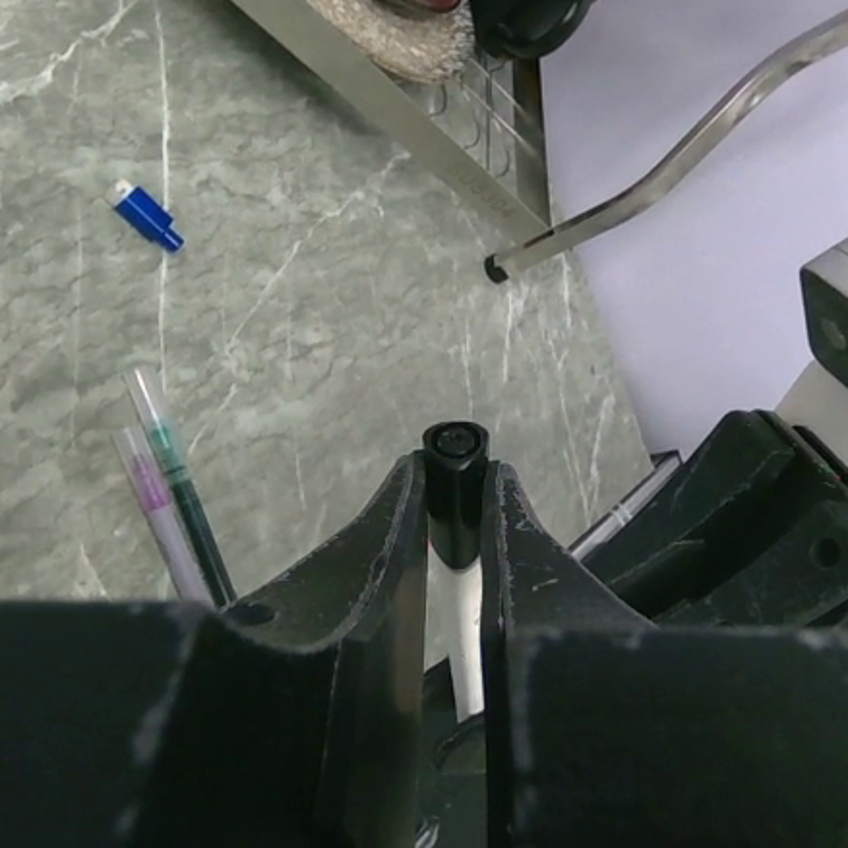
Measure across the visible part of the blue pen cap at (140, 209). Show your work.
Real size ≈ 4.1 cm
Edge pixels: (116, 185), (179, 248)
Size in the image = sqrt((179 - 116)^2 + (248 - 185)^2) = 89 px
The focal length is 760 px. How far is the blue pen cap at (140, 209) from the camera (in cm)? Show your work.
Distance = focal length * real size / size in the image = 760 * 4.1 / 89 = 35.0 cm
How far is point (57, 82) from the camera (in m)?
0.354
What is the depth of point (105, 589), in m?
0.314
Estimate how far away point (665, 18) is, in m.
0.680
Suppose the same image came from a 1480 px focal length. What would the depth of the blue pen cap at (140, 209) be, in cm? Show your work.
Distance = focal length * real size / size in the image = 1480 * 4.1 / 89 = 68.2 cm
